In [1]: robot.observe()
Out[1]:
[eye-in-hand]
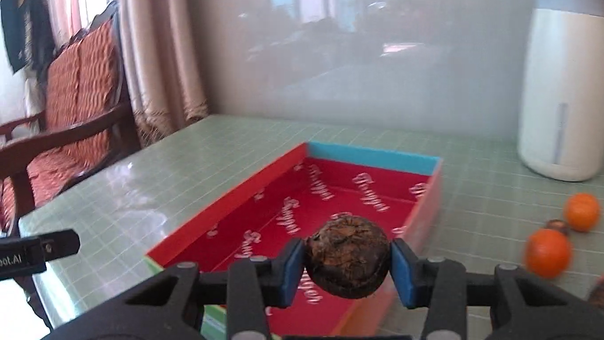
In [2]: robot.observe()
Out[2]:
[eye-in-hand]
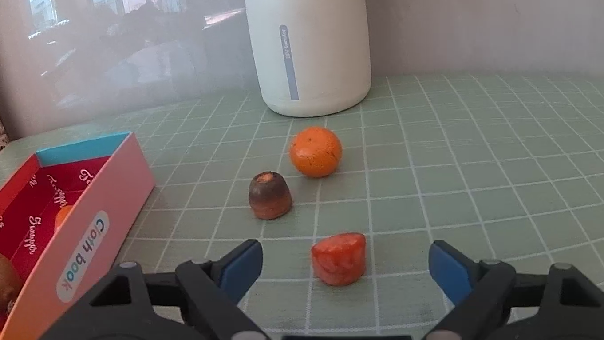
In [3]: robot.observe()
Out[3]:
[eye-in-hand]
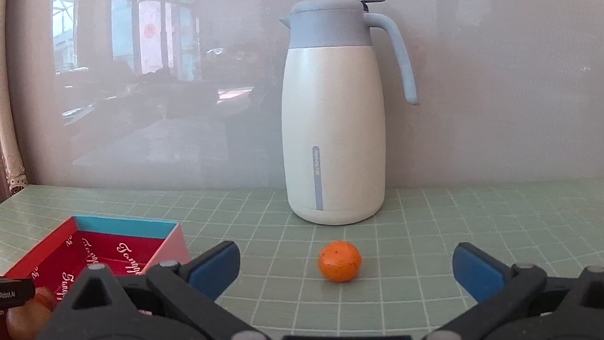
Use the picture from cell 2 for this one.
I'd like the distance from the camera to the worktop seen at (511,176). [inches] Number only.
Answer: 9.4
